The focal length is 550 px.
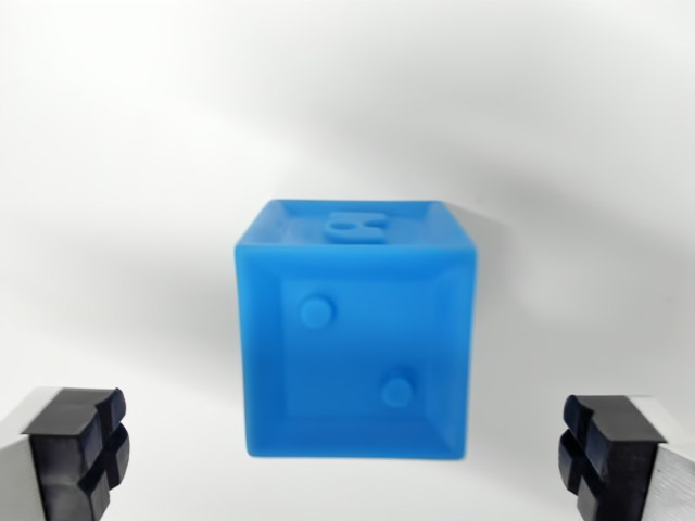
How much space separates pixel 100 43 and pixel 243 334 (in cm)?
9.6

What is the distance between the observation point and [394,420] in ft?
0.407

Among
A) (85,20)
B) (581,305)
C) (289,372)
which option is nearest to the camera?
(289,372)

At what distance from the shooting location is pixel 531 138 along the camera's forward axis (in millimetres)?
159

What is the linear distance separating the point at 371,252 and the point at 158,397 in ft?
0.361

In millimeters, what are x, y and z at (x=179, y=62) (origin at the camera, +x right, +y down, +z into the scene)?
(-49, -56, 154)

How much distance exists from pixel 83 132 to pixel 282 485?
132mm

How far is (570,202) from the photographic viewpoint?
164mm

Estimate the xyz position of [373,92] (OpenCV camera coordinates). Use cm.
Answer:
(0.5, -4.8, 15.6)

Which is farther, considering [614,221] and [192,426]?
[192,426]

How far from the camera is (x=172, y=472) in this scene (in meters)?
0.193

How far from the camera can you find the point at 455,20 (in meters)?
0.150

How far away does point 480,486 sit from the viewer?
0.633 ft

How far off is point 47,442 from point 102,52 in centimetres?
10.8

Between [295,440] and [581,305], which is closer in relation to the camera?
[295,440]

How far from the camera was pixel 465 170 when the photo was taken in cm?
16.2

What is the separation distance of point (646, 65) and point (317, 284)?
11.3cm

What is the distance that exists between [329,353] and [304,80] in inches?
3.14

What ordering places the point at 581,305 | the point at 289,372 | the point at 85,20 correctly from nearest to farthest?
the point at 289,372
the point at 85,20
the point at 581,305

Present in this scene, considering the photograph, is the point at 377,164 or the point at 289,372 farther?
the point at 377,164

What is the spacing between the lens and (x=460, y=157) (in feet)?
0.528

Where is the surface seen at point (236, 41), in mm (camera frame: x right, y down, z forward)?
(-33, -61, 152)

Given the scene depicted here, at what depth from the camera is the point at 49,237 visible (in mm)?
169
